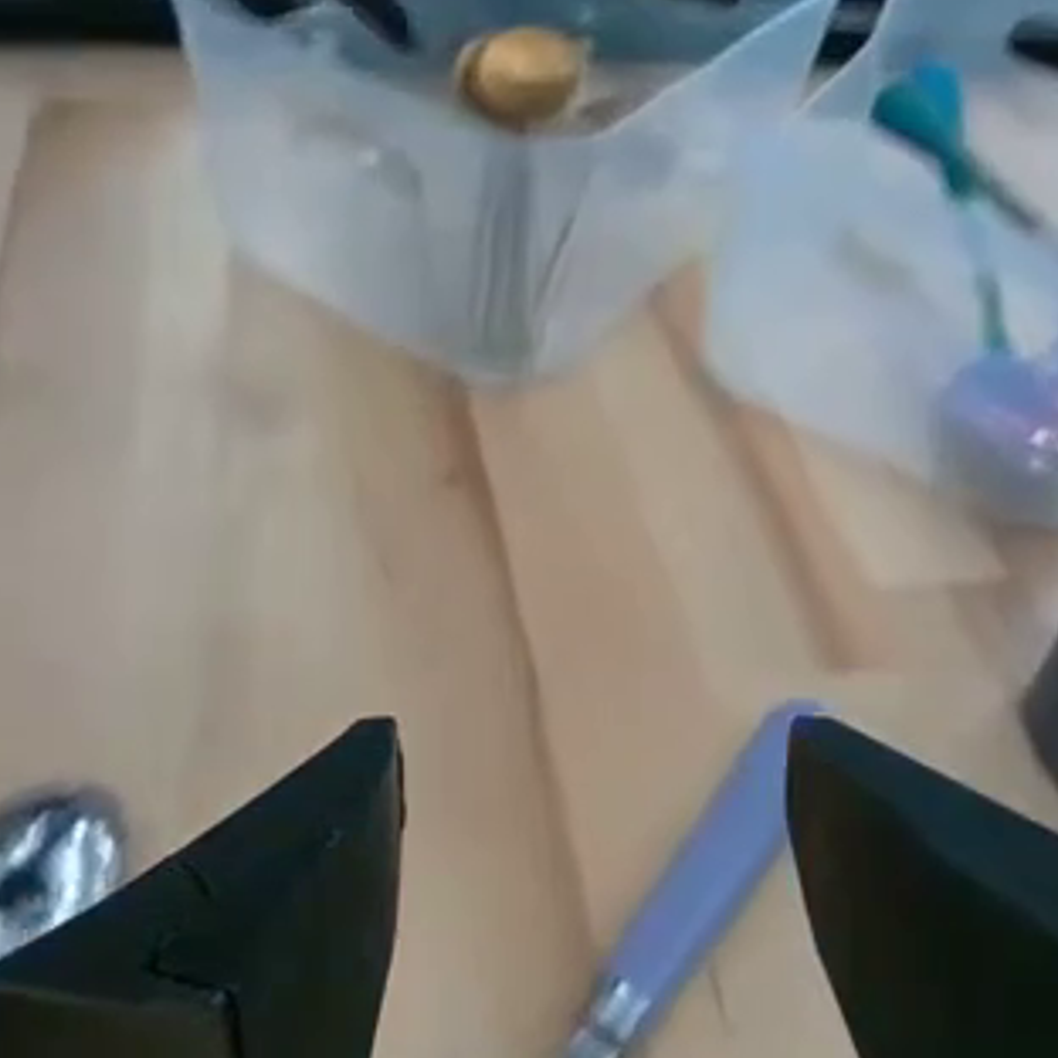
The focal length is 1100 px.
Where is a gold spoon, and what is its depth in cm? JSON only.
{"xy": [517, 76], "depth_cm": 40.3}
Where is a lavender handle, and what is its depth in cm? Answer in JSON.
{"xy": [625, 991], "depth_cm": 20.1}
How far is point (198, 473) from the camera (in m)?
0.288
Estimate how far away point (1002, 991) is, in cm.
7.0
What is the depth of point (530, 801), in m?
0.233
